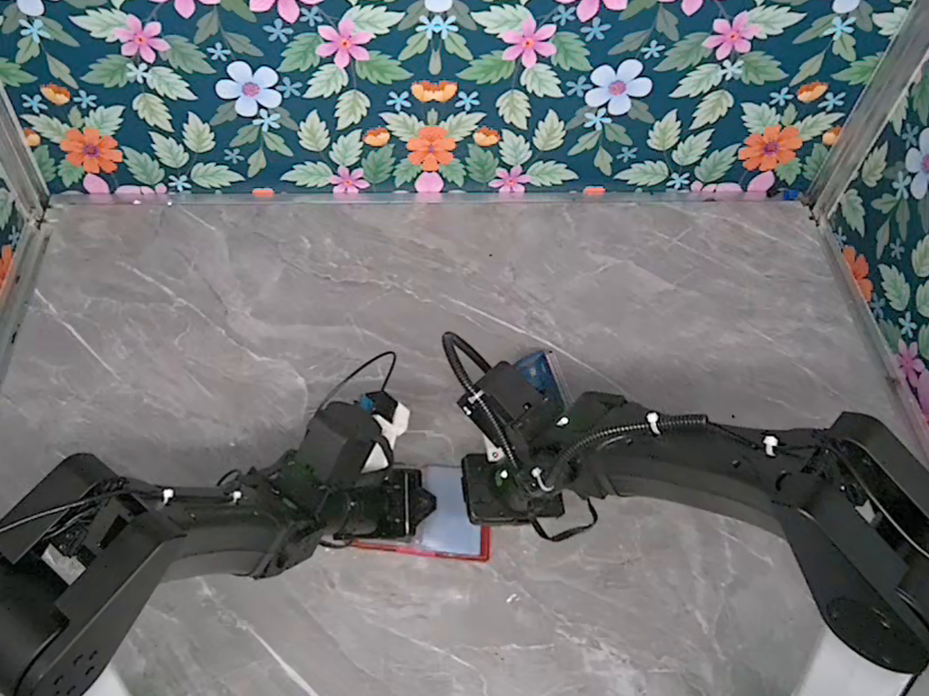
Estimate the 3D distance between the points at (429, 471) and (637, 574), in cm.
24.7
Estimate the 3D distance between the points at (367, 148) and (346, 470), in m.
0.59
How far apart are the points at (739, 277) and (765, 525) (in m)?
0.67
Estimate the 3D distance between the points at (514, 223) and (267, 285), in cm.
36.7
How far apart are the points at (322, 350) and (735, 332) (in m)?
0.54
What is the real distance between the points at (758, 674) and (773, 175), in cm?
72.3
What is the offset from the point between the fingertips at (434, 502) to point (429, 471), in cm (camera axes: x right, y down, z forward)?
-0.3, -2.7, 3.3
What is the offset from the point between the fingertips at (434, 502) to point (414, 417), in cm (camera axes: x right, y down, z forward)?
-1.8, -7.7, 10.0
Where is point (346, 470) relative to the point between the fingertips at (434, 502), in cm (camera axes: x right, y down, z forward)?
-8.8, -7.9, -18.1
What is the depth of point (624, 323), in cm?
109.3
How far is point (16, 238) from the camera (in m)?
1.24
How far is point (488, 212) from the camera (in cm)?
122.3
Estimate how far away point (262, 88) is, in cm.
112.1
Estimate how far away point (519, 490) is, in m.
0.78
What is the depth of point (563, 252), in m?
1.17
